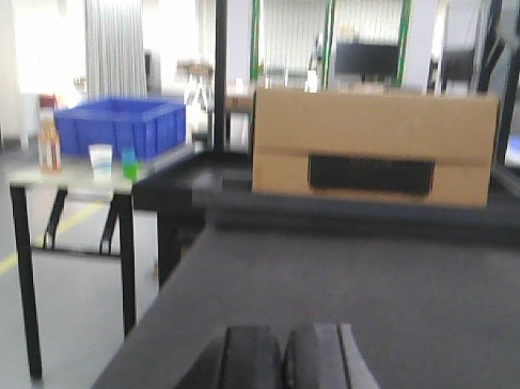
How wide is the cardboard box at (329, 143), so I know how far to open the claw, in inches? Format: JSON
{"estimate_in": 8.0}
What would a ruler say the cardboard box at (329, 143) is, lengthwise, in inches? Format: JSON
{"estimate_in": 17.9}
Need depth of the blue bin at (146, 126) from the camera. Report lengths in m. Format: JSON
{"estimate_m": 1.677}
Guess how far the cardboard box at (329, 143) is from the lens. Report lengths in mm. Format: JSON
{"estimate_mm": 1036}
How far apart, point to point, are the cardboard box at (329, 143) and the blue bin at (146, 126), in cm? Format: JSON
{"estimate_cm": 82.9}
